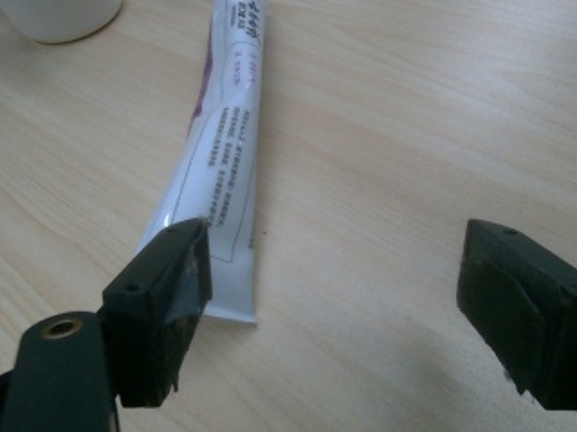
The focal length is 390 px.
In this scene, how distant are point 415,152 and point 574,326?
0.387ft

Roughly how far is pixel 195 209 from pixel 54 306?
73mm

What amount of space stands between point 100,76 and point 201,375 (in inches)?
7.30

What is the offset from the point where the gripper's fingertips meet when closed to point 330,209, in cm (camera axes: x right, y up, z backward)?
(0.6, 0.9, -4.8)

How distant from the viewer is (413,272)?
141 millimetres

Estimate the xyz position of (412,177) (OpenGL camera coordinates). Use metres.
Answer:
(0.052, 0.016, -0.164)

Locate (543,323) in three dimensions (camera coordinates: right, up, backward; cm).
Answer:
(4.4, -1.9, -6.6)

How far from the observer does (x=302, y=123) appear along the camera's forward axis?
0.189m

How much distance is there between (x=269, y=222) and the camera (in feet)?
0.529

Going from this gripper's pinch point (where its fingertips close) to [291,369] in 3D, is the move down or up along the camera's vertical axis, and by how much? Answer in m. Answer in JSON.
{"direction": "down", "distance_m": 0.044}

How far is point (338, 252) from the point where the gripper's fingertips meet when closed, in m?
0.039

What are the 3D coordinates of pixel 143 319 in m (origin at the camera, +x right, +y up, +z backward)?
(-0.024, -0.017, -0.065)

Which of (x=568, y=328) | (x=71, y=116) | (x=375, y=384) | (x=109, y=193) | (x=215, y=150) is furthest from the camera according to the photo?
(x=71, y=116)

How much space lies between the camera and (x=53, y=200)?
18.3cm

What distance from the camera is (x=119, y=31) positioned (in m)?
0.253

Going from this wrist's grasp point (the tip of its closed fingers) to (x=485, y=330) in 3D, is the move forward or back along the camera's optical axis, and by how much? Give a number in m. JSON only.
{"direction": "back", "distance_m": 0.028}

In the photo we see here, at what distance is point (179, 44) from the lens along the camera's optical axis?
23.7 cm

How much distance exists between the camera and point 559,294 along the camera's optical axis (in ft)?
0.208

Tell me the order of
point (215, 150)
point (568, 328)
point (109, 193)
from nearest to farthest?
point (568, 328), point (215, 150), point (109, 193)

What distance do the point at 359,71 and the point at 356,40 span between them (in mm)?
27

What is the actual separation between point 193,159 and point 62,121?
0.116 m

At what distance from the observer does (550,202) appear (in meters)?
0.149

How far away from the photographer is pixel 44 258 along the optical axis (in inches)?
6.54

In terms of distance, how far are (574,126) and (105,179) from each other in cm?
21.3

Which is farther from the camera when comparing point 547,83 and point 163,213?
point 547,83

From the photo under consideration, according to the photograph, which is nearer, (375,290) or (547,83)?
(375,290)

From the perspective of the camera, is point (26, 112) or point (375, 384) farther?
point (26, 112)
